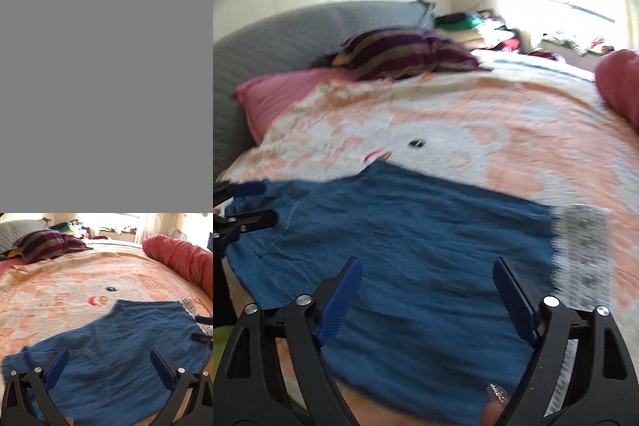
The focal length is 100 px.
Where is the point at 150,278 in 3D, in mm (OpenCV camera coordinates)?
(199, -191, 403)

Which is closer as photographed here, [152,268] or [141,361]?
[141,361]

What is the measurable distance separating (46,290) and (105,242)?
1149 mm

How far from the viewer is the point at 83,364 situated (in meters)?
0.145

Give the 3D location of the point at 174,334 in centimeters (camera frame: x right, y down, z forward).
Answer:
(15.4, 3.3, 19.1)

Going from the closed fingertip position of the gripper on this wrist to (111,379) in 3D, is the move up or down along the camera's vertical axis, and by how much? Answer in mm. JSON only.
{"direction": "down", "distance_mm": 54}

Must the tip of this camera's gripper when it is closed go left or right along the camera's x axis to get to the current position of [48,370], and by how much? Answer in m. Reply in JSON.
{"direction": "left", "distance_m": 0.053}

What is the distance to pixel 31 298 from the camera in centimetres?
26.7

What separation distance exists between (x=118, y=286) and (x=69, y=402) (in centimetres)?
33.3

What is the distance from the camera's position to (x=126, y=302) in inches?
9.39

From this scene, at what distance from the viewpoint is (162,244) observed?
504 millimetres

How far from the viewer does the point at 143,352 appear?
0.538ft

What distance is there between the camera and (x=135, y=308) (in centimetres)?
23.1

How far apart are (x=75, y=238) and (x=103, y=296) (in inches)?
28.76

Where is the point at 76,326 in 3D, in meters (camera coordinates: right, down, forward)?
(-0.064, 0.016, 0.209)

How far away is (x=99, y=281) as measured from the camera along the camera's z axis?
13.27 inches

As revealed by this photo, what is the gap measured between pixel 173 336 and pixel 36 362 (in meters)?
0.266

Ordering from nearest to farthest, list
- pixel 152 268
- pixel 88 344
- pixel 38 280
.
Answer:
pixel 88 344, pixel 38 280, pixel 152 268

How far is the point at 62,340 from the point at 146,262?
2.172 feet

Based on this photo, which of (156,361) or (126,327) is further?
(126,327)

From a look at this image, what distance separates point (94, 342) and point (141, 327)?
0.323ft

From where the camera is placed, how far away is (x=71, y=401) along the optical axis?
10.4 centimetres

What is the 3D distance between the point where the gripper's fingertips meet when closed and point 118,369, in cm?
4.7

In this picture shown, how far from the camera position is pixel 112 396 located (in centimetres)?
11.5

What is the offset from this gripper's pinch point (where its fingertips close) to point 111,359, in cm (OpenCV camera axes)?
(0.4, 2.8, 2.5)

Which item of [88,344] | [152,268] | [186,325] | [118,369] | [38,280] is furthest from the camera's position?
[152,268]
